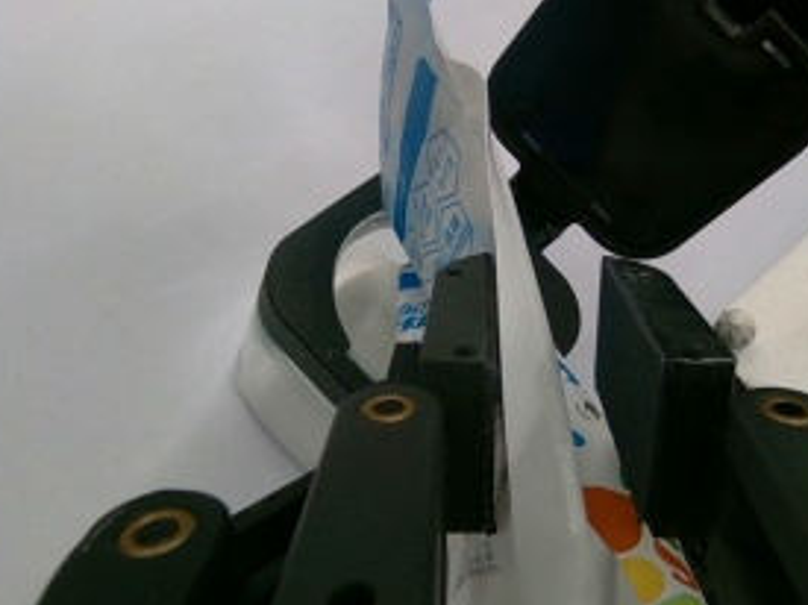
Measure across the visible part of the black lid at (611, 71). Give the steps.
Actual span ≈ 7.1 cm
Opposite edges: (547, 0), (730, 202)
Apparent span = sqrt((730 - 547)^2 + (202 - 0)^2) = 273 px
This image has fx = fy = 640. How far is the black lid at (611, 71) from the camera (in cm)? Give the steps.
Distance from the camera = focal length * actual span / apparent span = 640 * 7.1 / 273 = 16.6 cm
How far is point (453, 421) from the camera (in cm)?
7.9
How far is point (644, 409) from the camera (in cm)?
8.3
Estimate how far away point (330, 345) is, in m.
0.15
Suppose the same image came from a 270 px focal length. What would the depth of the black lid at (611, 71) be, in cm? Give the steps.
Distance from the camera = focal length * actual span / apparent span = 270 * 7.1 / 273 = 7.0 cm
